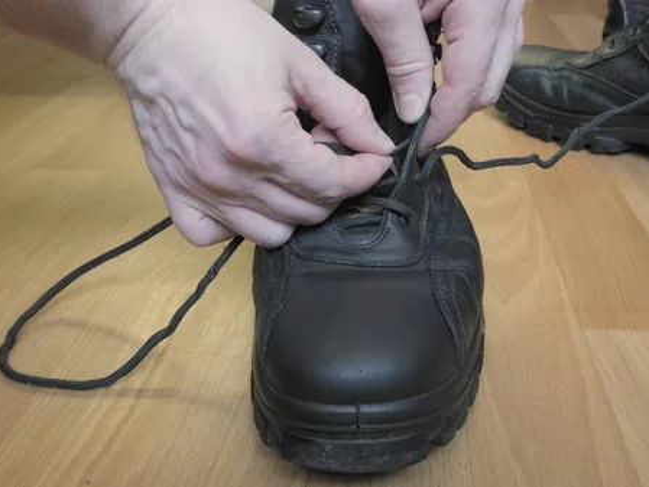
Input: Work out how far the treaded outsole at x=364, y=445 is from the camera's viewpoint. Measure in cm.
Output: 56.8 cm
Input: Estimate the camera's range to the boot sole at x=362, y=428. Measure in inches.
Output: 22.3 in
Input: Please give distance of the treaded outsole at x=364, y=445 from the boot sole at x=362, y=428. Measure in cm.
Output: 0.8 cm
